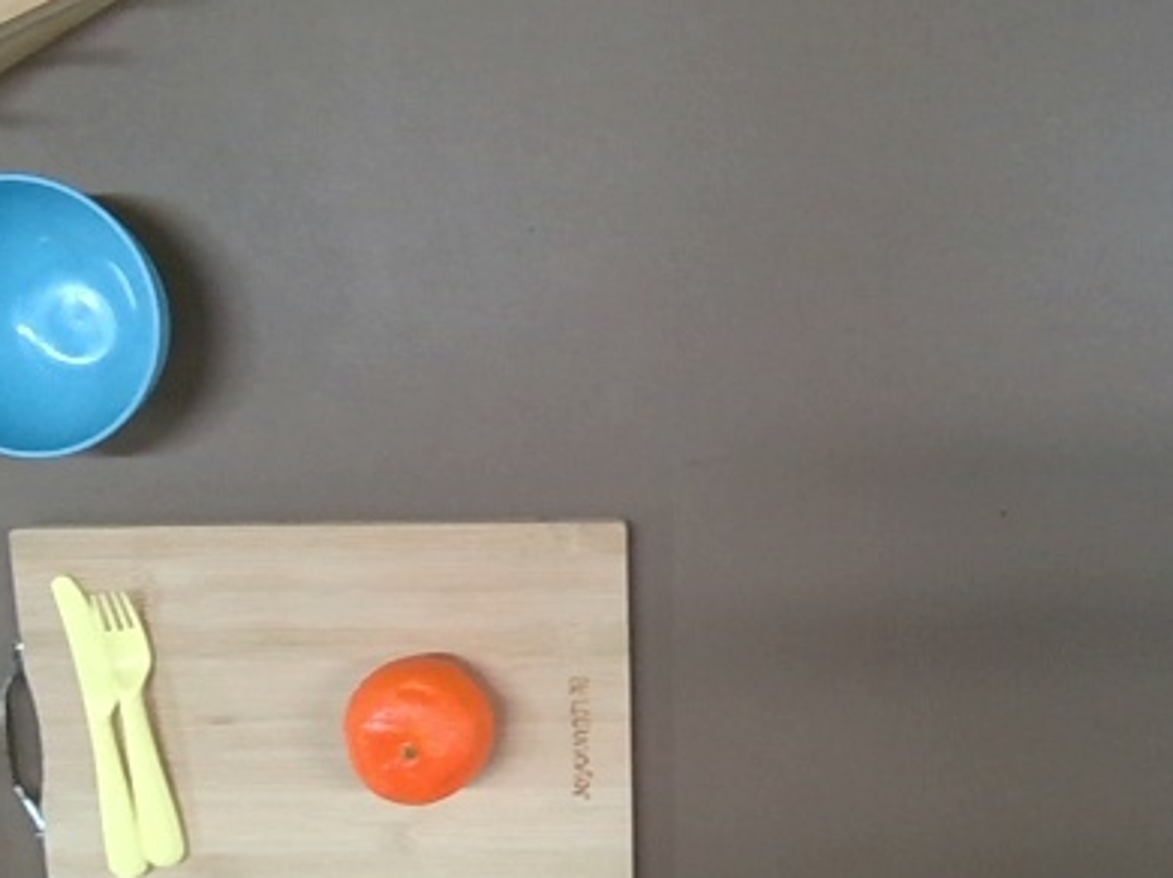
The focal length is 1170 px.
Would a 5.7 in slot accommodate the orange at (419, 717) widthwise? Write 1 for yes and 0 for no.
1
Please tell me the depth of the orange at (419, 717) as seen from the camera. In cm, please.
57.3 cm
